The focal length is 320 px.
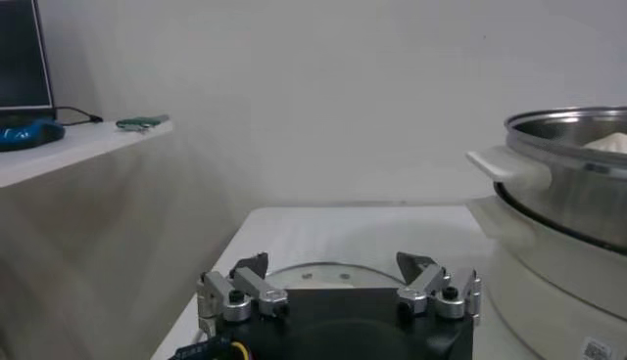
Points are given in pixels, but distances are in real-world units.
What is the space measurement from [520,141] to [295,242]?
37.6cm

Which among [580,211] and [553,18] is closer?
[580,211]

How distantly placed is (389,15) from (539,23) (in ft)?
0.841

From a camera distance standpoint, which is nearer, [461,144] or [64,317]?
[461,144]

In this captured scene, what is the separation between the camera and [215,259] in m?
0.793

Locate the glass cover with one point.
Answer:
(323, 277)

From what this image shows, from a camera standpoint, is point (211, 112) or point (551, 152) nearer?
point (551, 152)

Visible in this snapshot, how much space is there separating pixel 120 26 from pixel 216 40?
0.208m

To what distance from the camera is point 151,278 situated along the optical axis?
2.747 feet

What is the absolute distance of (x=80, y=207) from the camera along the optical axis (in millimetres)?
796

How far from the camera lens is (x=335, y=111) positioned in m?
0.646

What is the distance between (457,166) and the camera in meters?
0.649

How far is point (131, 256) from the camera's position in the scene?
2.701 ft

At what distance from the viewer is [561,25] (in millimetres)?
547

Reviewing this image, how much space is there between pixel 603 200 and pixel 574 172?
1.05 inches

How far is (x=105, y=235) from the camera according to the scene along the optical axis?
81.2cm

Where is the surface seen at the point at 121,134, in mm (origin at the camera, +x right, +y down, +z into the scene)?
(-287, -71, 470)

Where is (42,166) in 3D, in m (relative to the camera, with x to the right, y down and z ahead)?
(-0.300, -0.018, 0.348)
